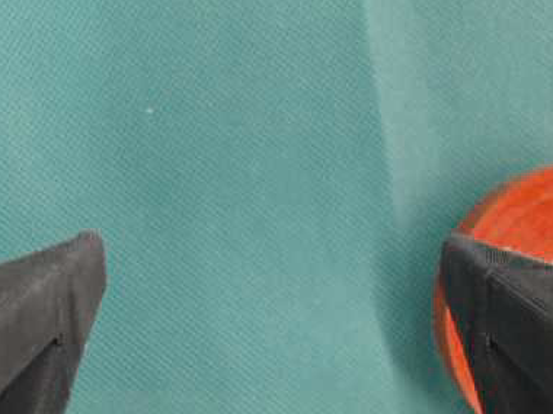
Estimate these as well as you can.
Prompt: Find the depth of the point at [245, 207]. Roughly is fine.
Response: 23 centimetres

Prompt: Is the point at [355, 246] at a shallower depth than the point at [512, 400]? (yes/no)
Response: No

Prompt: Depth estimate for the point at [34, 191], please. Roughly is fine.
Response: 23 centimetres

Prompt: Please report the distance between the lens and the point at [300, 379]. Roughly is fine.
Response: 23 centimetres

Prompt: Report the depth value at the point at [309, 334]. Roughly is fine.
Response: 23 centimetres

Prompt: Can you tell how far the point at [296, 156] is from the camera? Roughly is fine.
Response: 23 centimetres

Prompt: Could you tell me how far apart the point at [34, 191] and the point at [309, 334] really are? Roughly is fine.
Response: 8 centimetres

